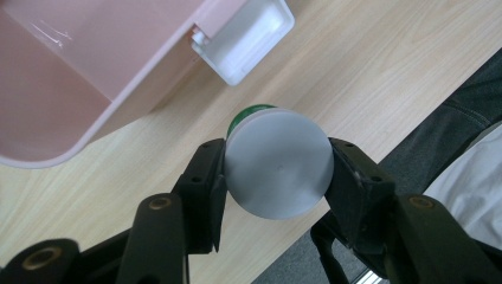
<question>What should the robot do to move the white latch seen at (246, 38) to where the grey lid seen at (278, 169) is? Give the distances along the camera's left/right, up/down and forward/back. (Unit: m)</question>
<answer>right 0.011, down 0.060 and back 0.043</answer>
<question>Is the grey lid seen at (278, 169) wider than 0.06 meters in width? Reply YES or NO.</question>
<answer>NO</answer>
